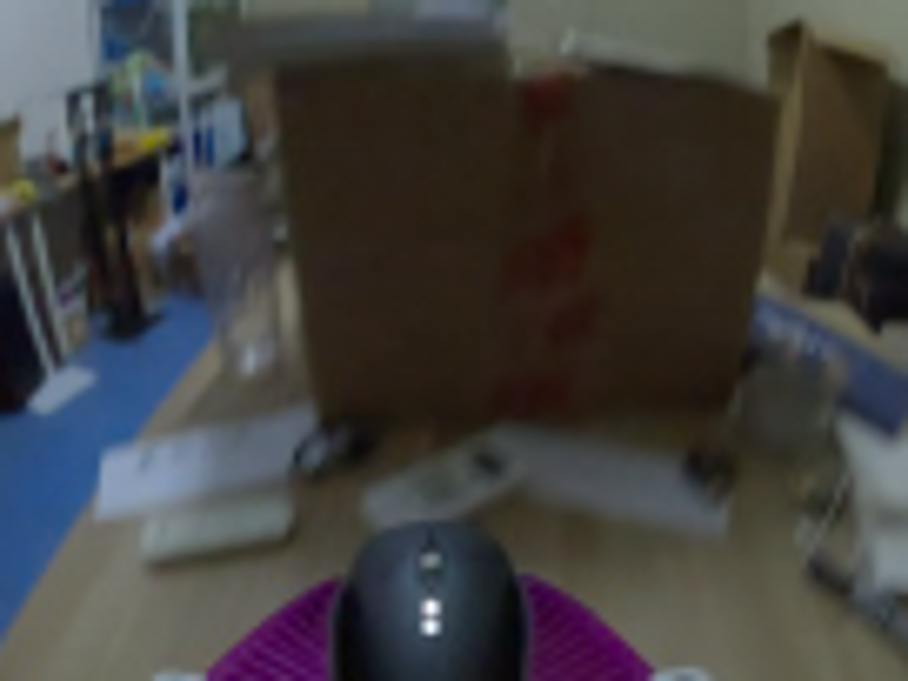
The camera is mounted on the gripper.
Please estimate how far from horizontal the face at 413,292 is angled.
90 deg
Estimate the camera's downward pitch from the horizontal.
28 deg
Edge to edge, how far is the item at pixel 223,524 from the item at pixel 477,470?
5cm
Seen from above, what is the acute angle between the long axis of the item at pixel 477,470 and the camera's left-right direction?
36 deg
